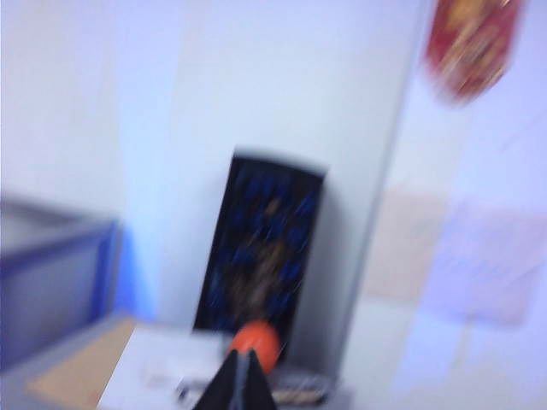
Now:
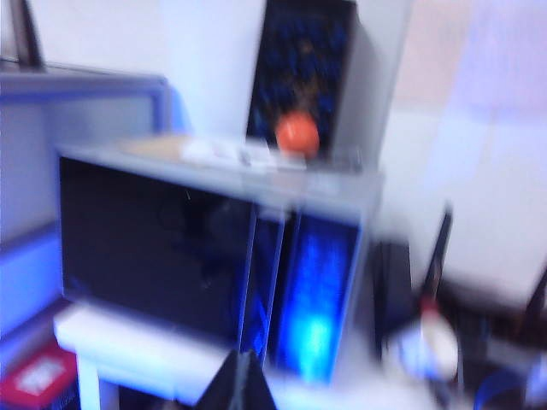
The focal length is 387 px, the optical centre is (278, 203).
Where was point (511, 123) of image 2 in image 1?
[485, 327]
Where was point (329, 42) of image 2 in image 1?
[296, 210]
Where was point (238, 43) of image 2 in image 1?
[202, 191]
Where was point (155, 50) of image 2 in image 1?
[112, 188]
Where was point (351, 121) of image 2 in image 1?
[317, 282]
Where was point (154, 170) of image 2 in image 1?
out of view
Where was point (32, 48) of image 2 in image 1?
out of view
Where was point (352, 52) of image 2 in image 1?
[320, 215]
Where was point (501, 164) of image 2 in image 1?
[475, 367]
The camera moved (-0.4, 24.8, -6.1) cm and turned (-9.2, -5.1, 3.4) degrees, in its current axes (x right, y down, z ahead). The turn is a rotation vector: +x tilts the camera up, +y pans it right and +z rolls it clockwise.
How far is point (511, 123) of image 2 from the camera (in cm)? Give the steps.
In image 1: (485, 327)
Lens distortion: small
Without the rotation = (485, 327) rotated by (9.2, 5.1, -3.4) degrees = (529, 252)
Parallax in y = 252 - 123 = 129 px
Pixels from centre = 252 - 203 = 49 px
Depth = (focal length * move down - pixels from centre * move ahead) / parallax = (387 * 24.8 - 49 * (-6.1)) / 129 = (9597.6 - (-298.9)) / 129 = 9896.5 / 129 = 76.7 cm
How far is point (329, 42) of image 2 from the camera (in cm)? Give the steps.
In image 1: (296, 210)
Lens distortion: small
Without the rotation = (296, 210) rotated by (9.2, 5.1, -3.4) degrees = (330, 145)
Parallax in y = 145 - 42 = 103 px
Pixels from centre = 145 - 203 = -58 px
Depth = (focal length * move down - pixels from centre * move ahead) / parallax = (387 * 24.8 - (-58) * (-6.1)) / 103 = (9597.6 - 353.8) / 103 = 9243.8 / 103 = 89.7 cm
